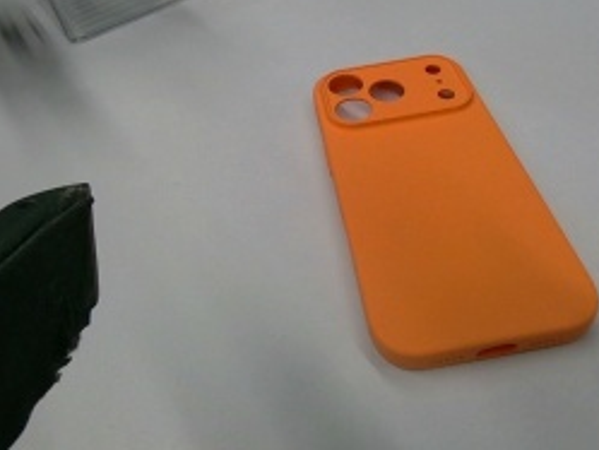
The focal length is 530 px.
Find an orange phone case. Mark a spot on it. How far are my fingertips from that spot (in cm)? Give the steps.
Where the fingertips would meet: at (339, 191), depth ≈ 11.2 cm
Orange phone case: at (477, 287), depth ≈ 17.2 cm
Ahead = object depth - fingertip depth = 17.2 - 11.2 = 6.0 cm
Right of the fingertips ≈ 5.0 cm
Down from the fingertips ≈ 3.5 cm
Distance = sqrt(ahead^2 + right^2 + down^2) = sqrt(6.0^2 + 5.0^2 + 3.5^2) = 8.6 cm
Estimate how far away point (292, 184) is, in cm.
23.2
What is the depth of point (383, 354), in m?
0.167
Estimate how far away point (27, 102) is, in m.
0.306
